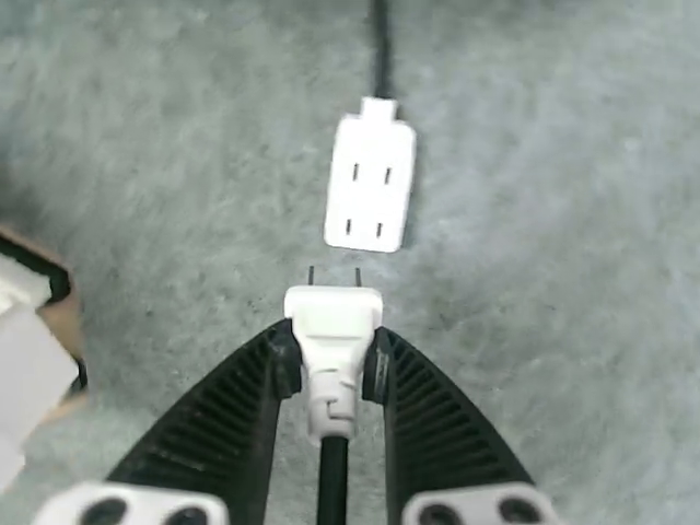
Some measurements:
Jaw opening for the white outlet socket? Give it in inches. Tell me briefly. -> Looks like 1.4 inches.
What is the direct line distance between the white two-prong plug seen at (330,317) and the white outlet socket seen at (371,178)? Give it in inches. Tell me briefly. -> Best guess: 3.6 inches.
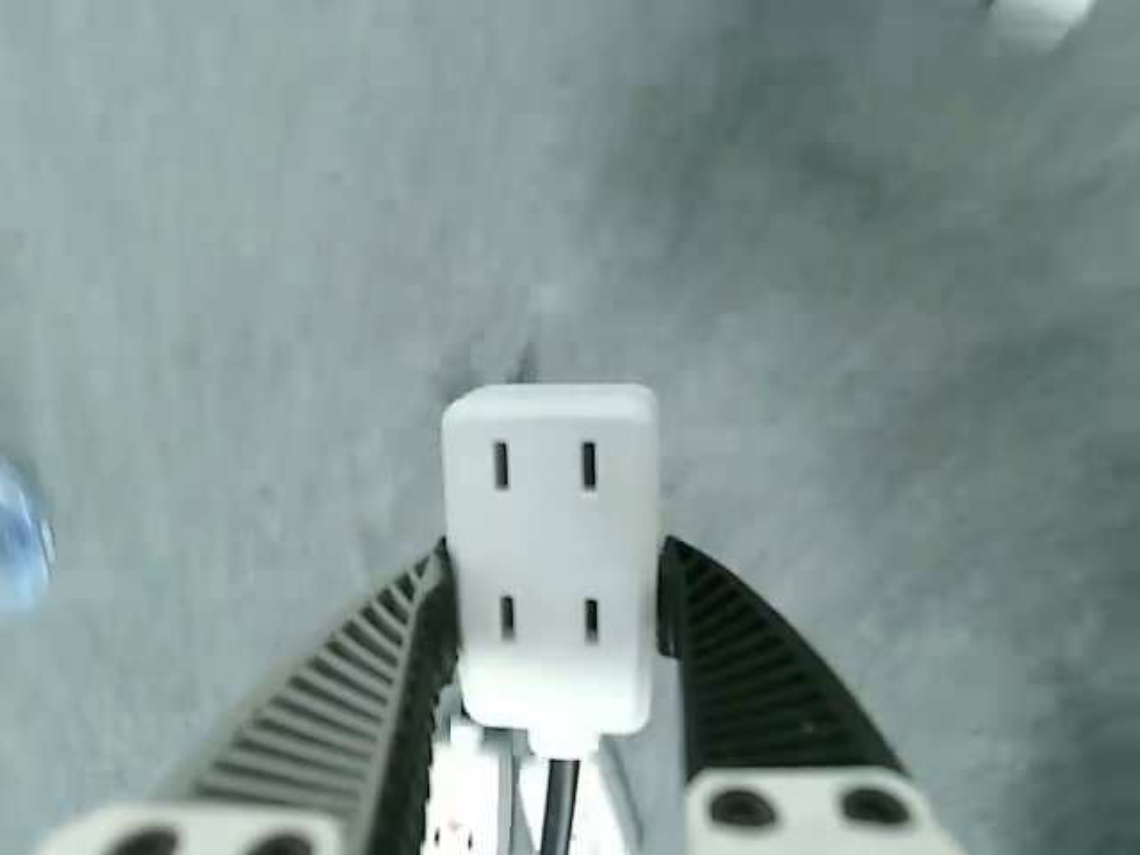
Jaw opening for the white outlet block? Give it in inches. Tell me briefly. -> Looks like 1.2 inches.
